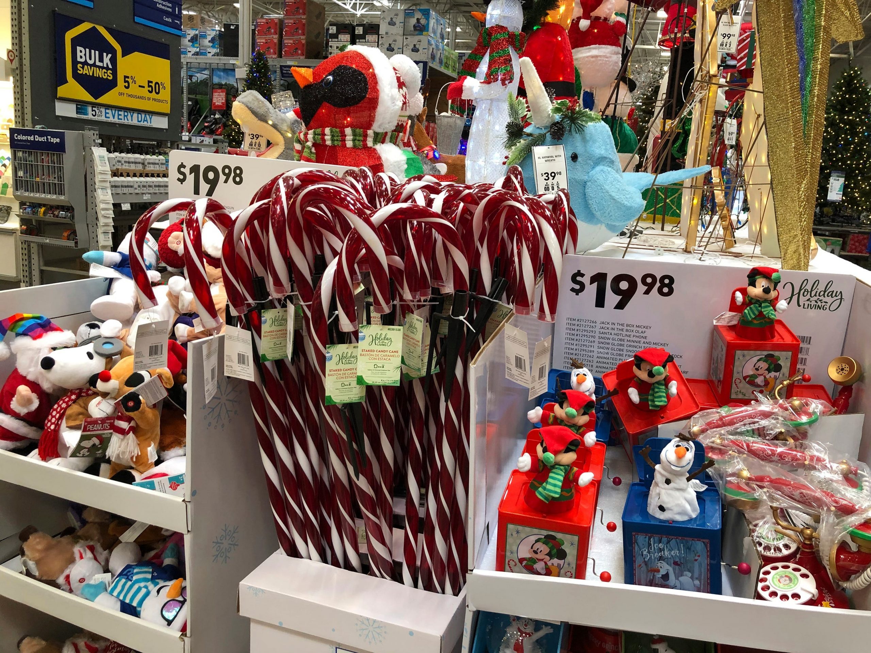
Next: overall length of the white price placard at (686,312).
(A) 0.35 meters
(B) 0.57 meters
B
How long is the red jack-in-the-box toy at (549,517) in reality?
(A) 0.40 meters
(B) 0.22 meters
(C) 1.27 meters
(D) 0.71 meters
B
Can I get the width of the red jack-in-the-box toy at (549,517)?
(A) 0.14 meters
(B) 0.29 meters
A
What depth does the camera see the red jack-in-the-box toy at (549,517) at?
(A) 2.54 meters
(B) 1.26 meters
B
